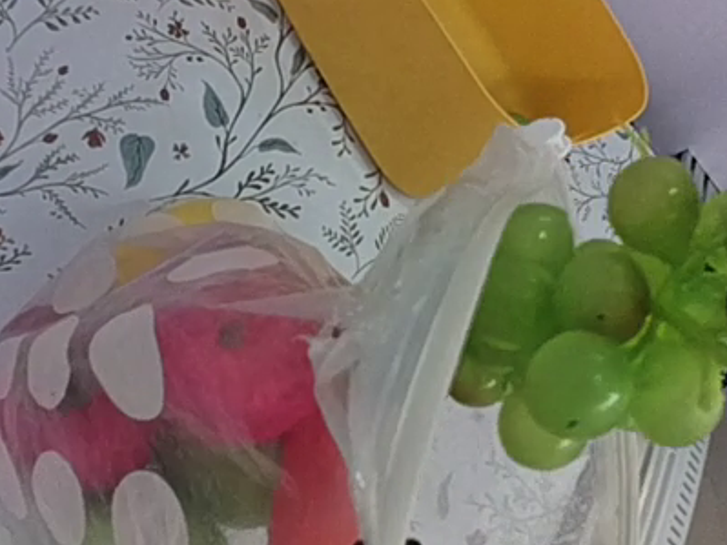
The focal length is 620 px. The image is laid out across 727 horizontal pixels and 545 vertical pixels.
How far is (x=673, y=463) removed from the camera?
1.554 ft

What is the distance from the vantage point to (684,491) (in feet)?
1.544

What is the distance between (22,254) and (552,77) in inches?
15.95

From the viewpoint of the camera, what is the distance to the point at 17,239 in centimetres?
27.0

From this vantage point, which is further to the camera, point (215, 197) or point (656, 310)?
point (215, 197)

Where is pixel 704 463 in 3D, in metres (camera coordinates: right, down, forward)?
(0.314, 0.181, 0.500)

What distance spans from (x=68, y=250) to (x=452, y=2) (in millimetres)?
382

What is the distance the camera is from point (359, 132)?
1.282 ft

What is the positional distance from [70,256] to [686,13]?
628 millimetres

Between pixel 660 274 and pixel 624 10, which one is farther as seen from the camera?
pixel 624 10

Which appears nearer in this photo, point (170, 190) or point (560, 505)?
point (170, 190)

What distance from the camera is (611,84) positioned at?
42.9 cm

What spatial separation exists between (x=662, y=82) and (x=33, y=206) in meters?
0.654

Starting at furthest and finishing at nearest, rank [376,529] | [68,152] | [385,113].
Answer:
[385,113] > [68,152] > [376,529]

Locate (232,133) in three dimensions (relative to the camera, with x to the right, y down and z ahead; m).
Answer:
(-0.077, -0.081, 0.353)

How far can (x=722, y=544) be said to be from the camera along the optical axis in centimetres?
48.1

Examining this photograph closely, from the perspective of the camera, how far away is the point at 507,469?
0.380m

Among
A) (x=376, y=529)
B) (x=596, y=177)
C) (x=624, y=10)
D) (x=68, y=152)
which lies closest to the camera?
(x=376, y=529)

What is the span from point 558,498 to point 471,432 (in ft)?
0.291

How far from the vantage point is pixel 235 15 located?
38.3 centimetres

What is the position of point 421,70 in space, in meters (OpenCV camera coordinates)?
(0.031, -0.109, 0.323)

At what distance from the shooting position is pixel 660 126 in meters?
0.685

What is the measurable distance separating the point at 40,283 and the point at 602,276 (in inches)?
10.14
